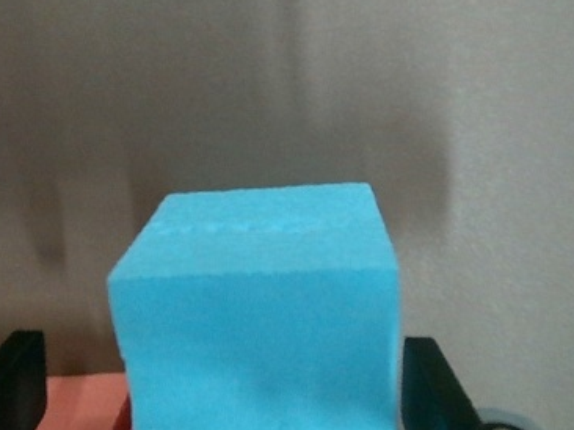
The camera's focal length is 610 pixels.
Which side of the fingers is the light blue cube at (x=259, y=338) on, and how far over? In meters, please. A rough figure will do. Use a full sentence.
The off-center distance of the light blue cube at (x=259, y=338) from the gripper centerline is 0.01 m to the right.

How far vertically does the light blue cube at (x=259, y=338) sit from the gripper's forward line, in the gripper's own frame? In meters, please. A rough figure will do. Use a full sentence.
In the eye-in-hand camera, the up/down gap between the gripper's aim and the light blue cube at (x=259, y=338) is 0.03 m up.

